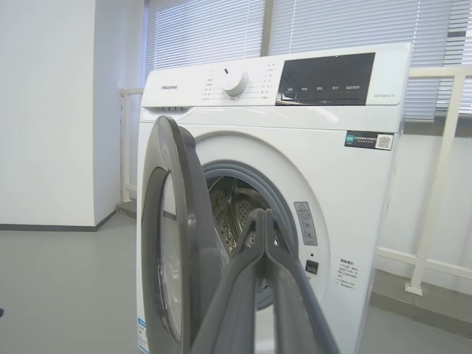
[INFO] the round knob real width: 4 cm
